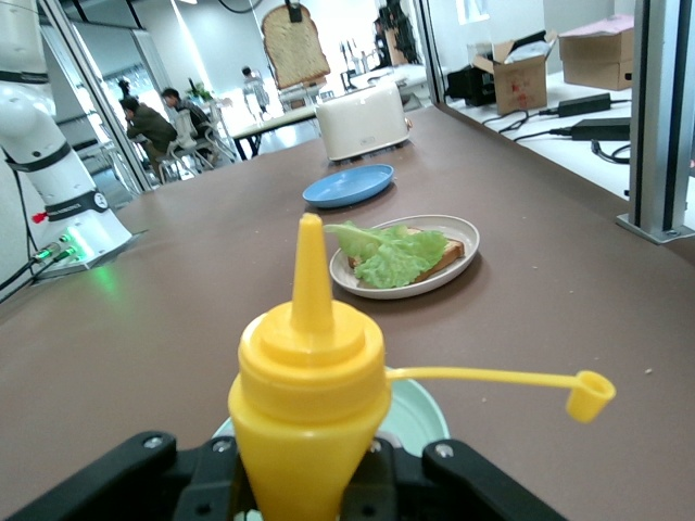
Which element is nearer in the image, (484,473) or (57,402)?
(484,473)

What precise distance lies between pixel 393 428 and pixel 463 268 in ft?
0.74

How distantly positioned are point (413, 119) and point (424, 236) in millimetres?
1029

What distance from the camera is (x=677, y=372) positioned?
31.1 cm

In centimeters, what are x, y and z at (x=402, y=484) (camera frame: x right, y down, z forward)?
(1.3, 5.5, 10.4)

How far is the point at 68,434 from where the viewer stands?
0.44m

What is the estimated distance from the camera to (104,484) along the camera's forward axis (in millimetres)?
92

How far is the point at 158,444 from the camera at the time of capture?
0.11 m

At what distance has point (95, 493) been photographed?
3.54 inches

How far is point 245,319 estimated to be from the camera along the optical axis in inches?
21.90

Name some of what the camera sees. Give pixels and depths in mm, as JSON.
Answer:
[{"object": "yellow plastic squeeze bottle", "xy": [310, 373], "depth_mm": 94}]

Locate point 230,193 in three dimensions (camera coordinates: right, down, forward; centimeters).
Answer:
(-34.6, -19.9, 121.7)

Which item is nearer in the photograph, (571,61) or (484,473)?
(484,473)

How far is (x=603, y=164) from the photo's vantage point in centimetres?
68.1

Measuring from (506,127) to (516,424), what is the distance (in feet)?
2.93

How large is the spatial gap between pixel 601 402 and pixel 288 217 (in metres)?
0.76

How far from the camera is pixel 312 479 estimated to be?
98mm

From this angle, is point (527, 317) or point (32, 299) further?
point (32, 299)
